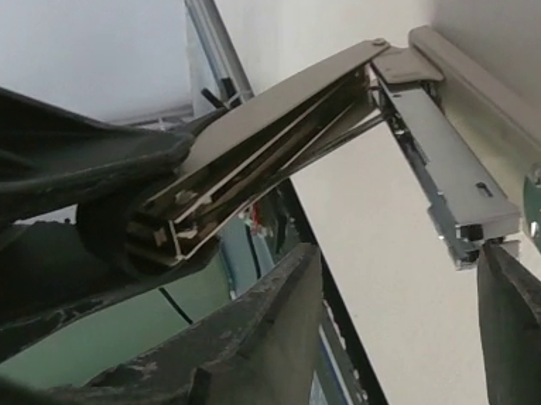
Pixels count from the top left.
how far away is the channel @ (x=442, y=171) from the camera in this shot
Roughly 16.6 centimeters.
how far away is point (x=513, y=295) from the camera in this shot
Roughly 9.9 centimeters.
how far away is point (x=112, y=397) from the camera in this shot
Roughly 6.3 centimeters.
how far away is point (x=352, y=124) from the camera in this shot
Roughly 22.9 centimeters.
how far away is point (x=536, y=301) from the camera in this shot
Roughly 9.6 centimeters.
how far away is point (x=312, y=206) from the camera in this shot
Roughly 50.0 centimeters.
